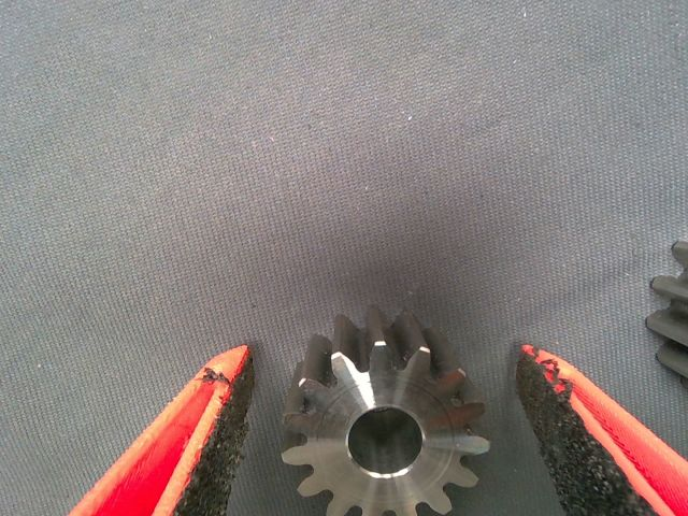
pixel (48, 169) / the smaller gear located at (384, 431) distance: 9.8 centimetres
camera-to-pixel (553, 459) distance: 7.7 centimetres
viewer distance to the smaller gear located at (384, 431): 8.6 centimetres
